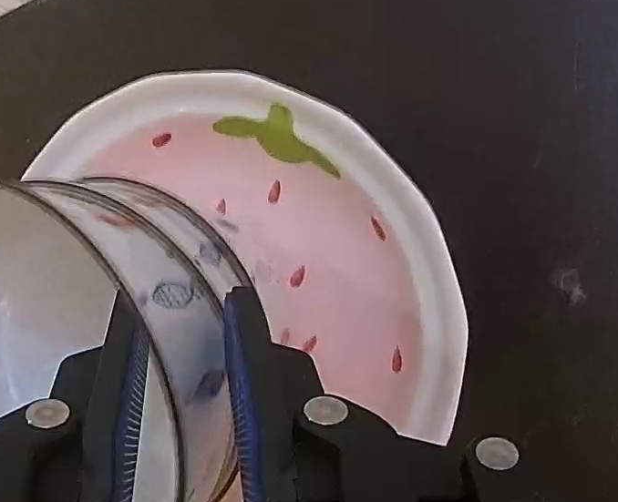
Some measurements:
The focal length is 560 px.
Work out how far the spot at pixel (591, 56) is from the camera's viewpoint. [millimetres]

Estimated at 192 mm.

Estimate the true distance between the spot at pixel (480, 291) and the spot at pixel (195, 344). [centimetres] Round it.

They're about 13 cm apart.

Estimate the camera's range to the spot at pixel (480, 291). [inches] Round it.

Somewhere near 8 in.

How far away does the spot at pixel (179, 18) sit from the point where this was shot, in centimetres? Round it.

That's 24 cm.

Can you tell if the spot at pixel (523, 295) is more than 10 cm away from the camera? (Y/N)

Y.

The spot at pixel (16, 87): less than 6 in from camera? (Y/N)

N.

